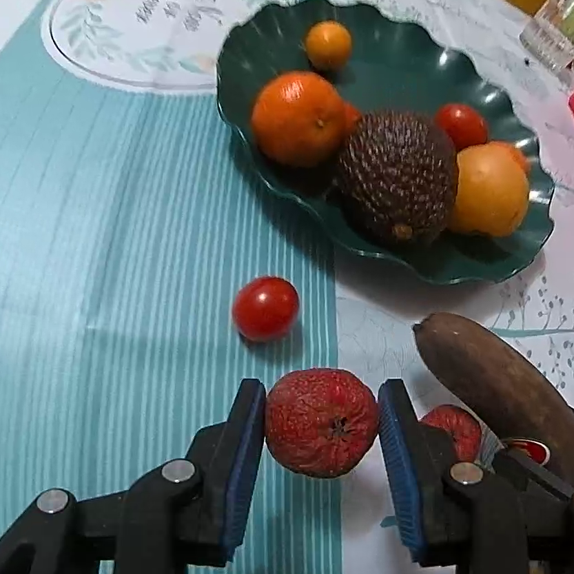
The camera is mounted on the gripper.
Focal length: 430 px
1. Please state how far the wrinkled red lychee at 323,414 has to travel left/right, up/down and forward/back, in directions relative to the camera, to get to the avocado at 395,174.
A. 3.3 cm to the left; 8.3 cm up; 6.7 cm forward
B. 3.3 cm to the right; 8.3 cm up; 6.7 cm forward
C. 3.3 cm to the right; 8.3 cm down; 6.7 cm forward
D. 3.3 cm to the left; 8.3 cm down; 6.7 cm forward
B.
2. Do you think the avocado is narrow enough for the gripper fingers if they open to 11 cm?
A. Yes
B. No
A.
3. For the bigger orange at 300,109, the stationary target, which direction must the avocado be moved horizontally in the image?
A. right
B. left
B.
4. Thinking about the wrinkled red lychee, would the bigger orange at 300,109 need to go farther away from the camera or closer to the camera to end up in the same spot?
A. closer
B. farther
A.
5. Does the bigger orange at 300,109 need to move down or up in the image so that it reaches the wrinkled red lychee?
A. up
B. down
B.
